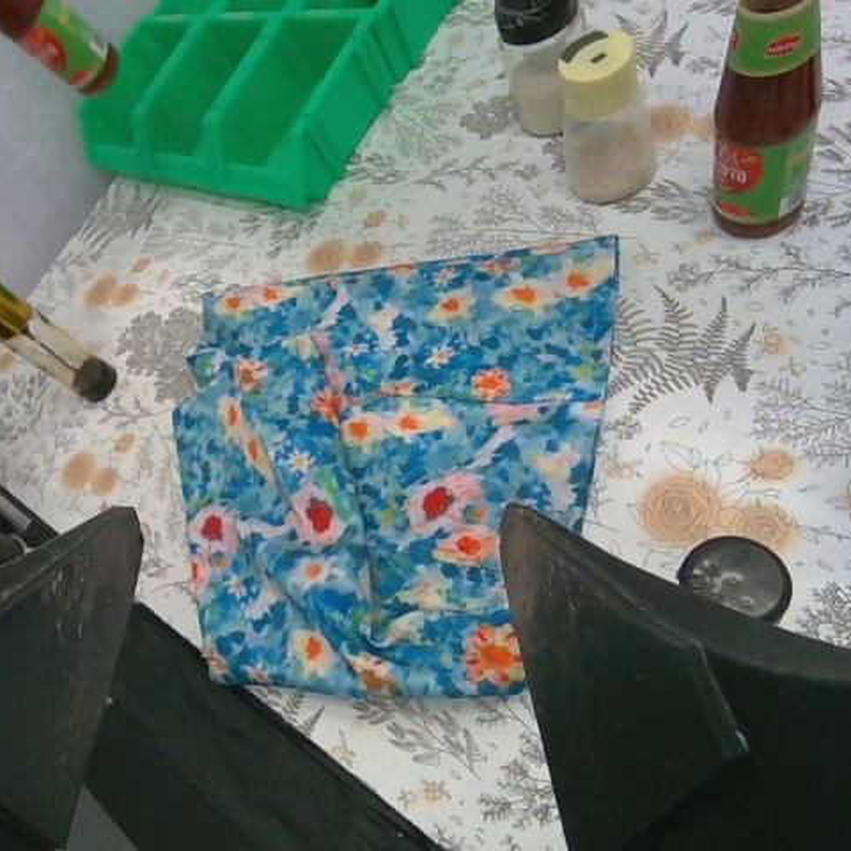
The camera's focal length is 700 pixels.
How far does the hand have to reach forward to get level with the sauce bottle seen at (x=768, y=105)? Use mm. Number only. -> 299
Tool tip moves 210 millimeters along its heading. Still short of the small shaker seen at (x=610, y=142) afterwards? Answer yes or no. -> Yes
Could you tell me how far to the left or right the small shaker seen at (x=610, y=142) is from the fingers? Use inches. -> right 7.8
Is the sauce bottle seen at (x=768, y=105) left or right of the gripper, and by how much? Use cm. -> right 24.2
